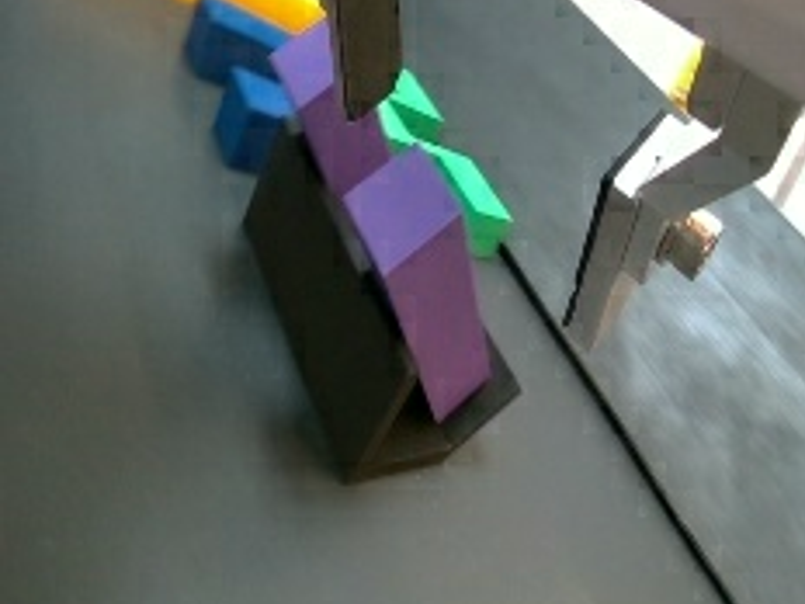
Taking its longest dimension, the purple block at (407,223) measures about 10.0 cm.
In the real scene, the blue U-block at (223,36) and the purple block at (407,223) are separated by 21.2 cm, point to point.
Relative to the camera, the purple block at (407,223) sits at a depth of 17.4 cm.
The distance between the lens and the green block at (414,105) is 44.6 cm.
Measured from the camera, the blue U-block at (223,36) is 32.2 cm away.
